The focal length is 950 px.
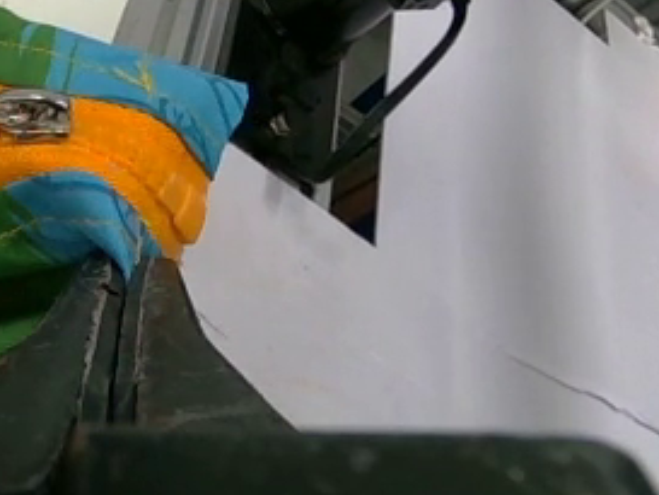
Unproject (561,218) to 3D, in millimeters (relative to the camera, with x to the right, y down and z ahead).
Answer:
(146, -20, 644)

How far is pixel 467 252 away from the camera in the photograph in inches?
21.79

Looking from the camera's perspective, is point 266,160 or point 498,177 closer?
point 266,160

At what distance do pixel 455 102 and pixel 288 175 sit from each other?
0.19 metres

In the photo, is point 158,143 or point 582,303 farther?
point 582,303

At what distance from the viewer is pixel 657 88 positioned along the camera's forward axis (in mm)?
861

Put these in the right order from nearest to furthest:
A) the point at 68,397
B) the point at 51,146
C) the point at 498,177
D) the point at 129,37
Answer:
the point at 68,397, the point at 51,146, the point at 129,37, the point at 498,177

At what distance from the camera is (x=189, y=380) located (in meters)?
0.09

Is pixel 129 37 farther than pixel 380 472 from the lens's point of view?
Yes

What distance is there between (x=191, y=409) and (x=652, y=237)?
26.83 inches

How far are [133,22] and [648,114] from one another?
0.52m

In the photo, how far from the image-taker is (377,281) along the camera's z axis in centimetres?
48.3

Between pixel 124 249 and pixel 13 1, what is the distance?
294 mm

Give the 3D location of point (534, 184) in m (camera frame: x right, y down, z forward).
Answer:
(0.129, -0.042, 0.639)

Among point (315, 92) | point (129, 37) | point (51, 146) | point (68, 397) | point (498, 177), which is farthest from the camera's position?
point (498, 177)

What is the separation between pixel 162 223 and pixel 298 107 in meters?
0.34

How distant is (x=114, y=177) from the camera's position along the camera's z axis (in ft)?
0.46

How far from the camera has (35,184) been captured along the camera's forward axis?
0.14 meters

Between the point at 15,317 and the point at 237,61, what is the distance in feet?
1.09

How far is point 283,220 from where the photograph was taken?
0.45 metres

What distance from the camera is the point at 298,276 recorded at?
44.0cm

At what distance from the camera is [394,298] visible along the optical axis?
487 mm

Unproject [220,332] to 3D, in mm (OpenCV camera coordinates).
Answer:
(-45, 34, 389)
